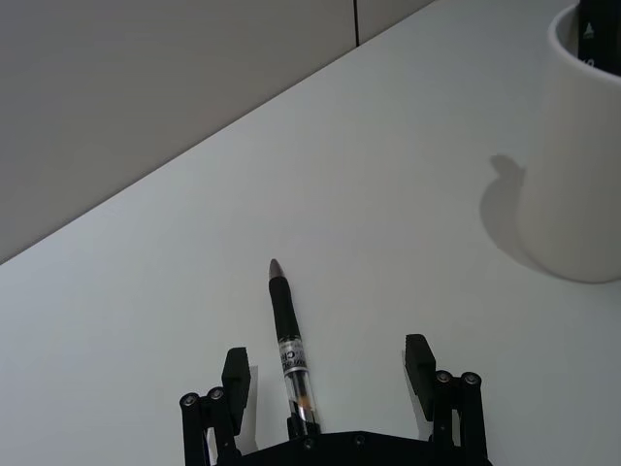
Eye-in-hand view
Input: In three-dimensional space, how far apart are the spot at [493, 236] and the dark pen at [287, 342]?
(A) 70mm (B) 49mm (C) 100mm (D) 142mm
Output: (D)
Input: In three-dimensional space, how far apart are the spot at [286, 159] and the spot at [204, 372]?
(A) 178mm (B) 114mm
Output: (A)
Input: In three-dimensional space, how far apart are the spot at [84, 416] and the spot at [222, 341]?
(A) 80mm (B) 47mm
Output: (A)
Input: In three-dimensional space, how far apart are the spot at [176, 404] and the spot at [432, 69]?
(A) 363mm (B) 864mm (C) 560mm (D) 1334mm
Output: (A)
